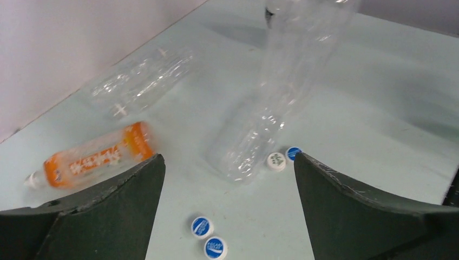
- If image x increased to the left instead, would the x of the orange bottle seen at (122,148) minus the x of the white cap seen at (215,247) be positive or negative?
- positive
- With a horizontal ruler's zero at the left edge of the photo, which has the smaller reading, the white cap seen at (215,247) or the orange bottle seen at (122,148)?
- the orange bottle
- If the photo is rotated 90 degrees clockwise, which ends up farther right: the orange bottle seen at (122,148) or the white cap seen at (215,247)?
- the orange bottle
